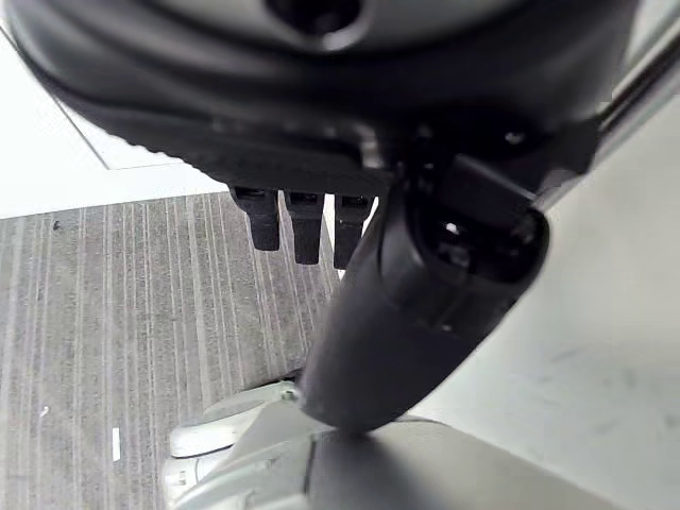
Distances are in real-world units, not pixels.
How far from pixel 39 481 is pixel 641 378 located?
0.78 m

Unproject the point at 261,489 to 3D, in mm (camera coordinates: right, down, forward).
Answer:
(-22, 52, 75)

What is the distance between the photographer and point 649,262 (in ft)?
0.32

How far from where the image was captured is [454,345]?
5.9 cm

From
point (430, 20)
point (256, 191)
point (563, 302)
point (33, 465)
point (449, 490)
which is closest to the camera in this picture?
point (430, 20)

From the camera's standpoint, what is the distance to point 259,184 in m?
0.07

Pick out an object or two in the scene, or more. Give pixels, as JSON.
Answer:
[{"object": "grey striped floor", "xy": [126, 320]}]

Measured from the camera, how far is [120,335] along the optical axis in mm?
599

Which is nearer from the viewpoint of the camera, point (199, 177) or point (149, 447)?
point (149, 447)

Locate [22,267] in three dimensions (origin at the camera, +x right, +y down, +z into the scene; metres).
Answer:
(-0.647, -0.001, 0.618)

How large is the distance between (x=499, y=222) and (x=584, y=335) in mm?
96

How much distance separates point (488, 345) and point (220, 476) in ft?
0.45

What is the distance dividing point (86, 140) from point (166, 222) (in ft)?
0.65

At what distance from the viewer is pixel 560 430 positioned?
134 mm

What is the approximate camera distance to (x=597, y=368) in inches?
4.61

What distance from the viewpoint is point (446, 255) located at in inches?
1.97

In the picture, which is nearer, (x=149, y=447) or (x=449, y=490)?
(x=449, y=490)

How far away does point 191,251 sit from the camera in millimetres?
675
